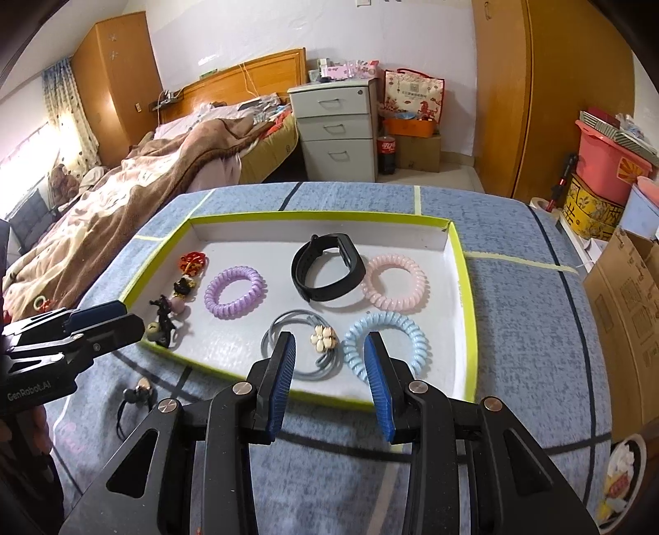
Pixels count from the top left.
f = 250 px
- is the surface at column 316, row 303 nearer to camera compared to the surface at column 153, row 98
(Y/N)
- Y
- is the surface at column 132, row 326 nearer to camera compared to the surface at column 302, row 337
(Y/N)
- Y
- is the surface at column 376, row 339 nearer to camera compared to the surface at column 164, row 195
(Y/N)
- Y
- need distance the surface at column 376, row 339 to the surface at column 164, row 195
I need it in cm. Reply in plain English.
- Just about 72.2cm.
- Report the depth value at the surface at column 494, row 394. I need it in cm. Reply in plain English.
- 12.2cm or so.
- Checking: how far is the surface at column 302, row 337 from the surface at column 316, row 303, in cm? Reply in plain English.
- Looks like 3.0cm.
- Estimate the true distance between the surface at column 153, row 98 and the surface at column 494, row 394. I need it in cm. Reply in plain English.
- Estimated: 268.9cm.
